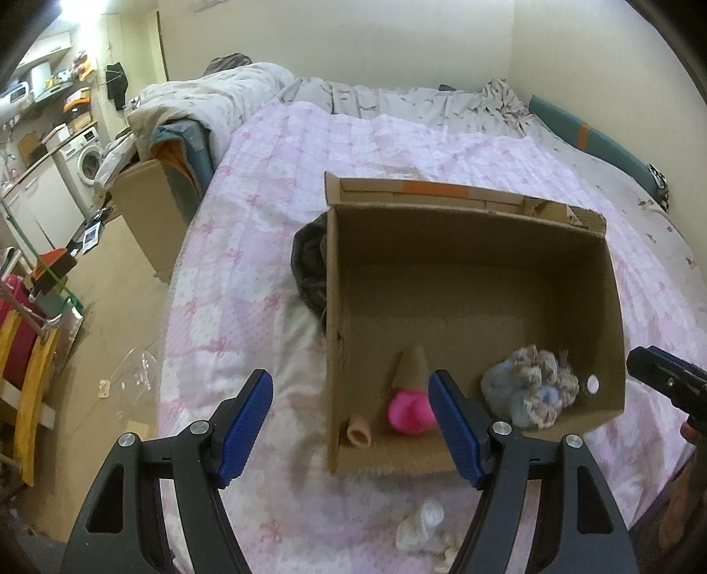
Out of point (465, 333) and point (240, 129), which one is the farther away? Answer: Point (240, 129)
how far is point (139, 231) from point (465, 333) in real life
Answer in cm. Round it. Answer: 95 centimetres
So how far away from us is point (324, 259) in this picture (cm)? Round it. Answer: 30 centimetres
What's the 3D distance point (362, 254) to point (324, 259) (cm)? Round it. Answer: 5 centimetres
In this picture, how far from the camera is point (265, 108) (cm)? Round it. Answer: 59 centimetres
